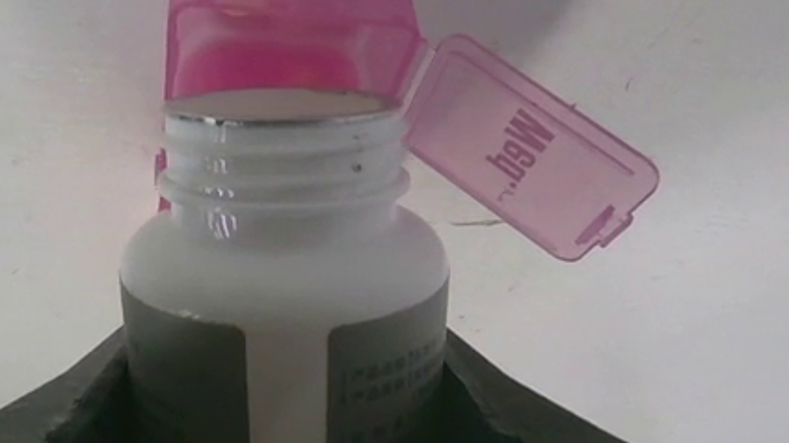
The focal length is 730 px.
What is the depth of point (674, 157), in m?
0.18
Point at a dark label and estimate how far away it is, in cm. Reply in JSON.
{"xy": [382, 362], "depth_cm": 9.6}
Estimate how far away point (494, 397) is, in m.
0.10
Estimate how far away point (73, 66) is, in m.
0.14
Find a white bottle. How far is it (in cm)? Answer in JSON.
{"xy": [287, 293], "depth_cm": 9.1}
